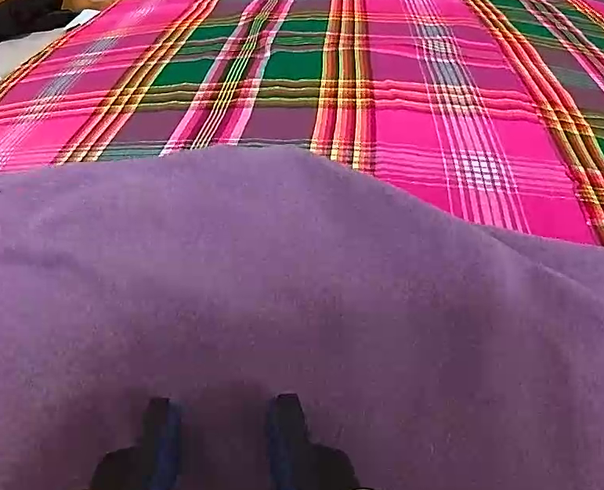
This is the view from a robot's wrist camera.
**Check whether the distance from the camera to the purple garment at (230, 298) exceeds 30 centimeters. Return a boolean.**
false

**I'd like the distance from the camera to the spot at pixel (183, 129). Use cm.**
25.0 centimeters

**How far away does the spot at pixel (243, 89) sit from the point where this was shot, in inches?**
10.9 inches

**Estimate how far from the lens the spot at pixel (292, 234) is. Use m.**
0.157 meters

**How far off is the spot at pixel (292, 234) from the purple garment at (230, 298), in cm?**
3.1 centimeters

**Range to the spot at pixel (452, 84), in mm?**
269 millimeters

